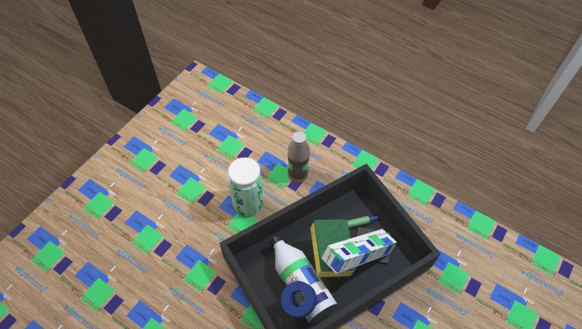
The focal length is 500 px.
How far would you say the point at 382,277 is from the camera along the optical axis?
3.547ft

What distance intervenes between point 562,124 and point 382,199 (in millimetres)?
1688

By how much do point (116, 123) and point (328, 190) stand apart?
5.154 feet

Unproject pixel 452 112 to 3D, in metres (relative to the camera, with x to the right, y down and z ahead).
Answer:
(0.785, -0.252, 2.428)

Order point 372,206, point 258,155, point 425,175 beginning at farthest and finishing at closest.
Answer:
point 425,175 → point 258,155 → point 372,206

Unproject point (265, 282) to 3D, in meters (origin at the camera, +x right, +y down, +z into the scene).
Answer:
(-0.055, 0.254, 1.073)

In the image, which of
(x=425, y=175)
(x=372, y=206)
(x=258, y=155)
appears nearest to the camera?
(x=372, y=206)

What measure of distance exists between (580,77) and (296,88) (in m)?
1.461

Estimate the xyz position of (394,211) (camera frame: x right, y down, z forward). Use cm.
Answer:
(23.0, 10.4, 110.9)

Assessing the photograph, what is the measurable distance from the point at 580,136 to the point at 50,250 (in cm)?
229.8

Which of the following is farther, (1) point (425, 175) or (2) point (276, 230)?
(1) point (425, 175)

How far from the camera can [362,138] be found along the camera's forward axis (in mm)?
2342

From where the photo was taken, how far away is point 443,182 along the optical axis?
2.216m

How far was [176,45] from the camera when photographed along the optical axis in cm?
265.6

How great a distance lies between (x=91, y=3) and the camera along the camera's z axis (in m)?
1.851

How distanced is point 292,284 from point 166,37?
2046mm

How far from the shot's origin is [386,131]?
236.5 cm

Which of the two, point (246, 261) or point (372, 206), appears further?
point (372, 206)

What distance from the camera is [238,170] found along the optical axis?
1.054 m

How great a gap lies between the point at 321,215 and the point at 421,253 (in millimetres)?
236

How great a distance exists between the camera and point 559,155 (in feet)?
7.545

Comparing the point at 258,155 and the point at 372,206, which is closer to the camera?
the point at 372,206

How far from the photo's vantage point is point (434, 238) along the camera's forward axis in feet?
3.726
